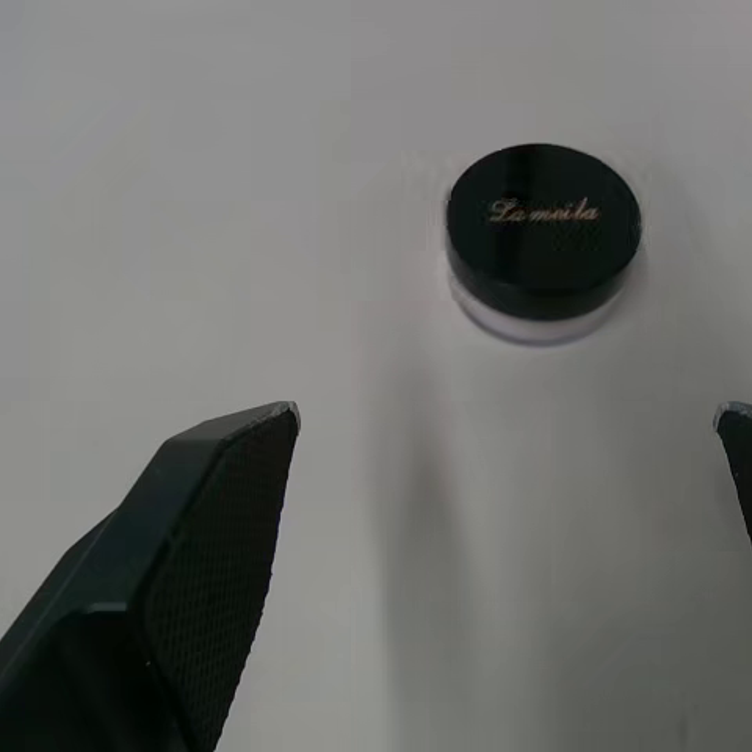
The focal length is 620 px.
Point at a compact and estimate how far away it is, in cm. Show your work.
Position in the image: (542, 218)
Edges: (544, 144), (544, 343)
Size in the image = 343 − 144 = 199 px
Physical size ≈ 5.7 cm
Depth = focal length × physical size ÷ size in the image = 620 × 5.7 ÷ 199 = 17.8 cm
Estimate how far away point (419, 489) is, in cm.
15.8
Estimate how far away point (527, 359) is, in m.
0.17
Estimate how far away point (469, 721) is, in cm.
13.4
